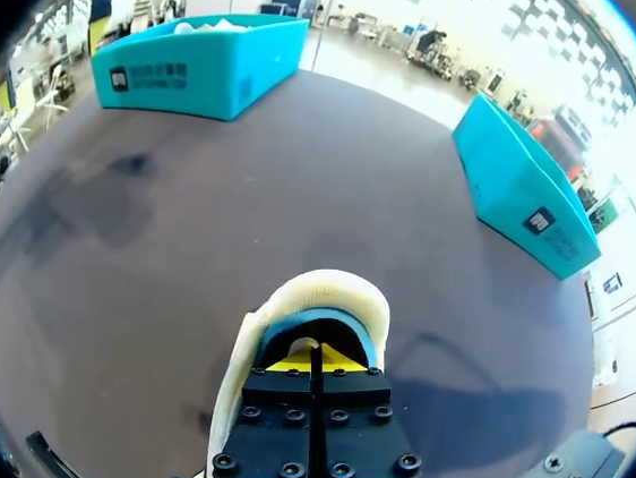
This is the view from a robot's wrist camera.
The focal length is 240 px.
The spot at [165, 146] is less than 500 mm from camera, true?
Yes
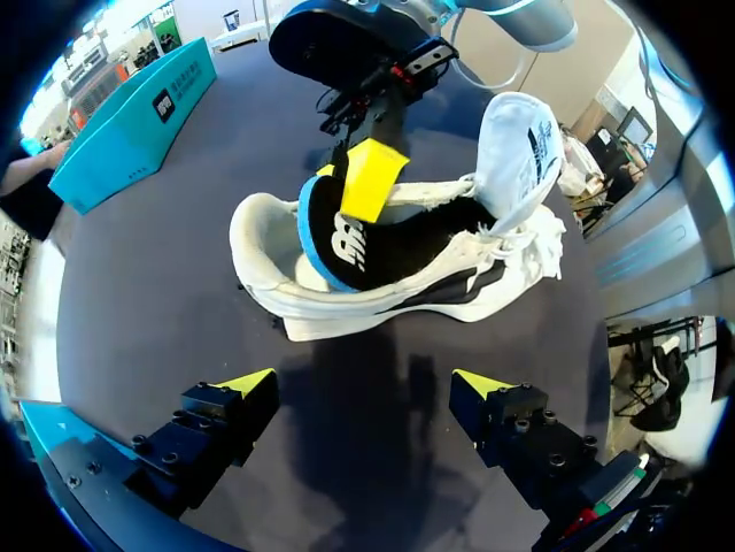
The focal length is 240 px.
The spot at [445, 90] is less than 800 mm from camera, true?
Yes
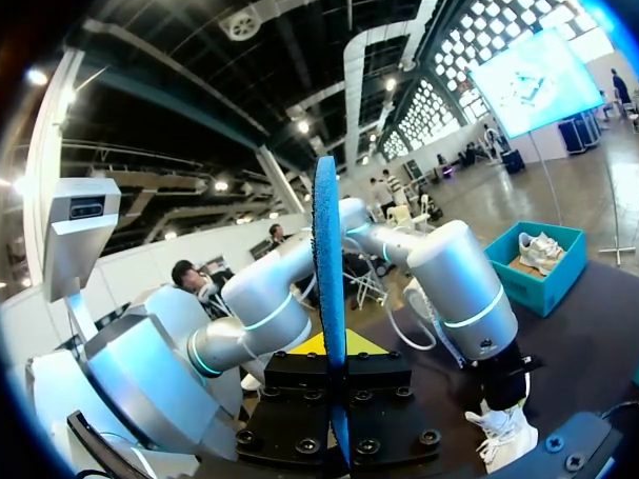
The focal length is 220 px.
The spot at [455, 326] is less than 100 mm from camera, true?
No
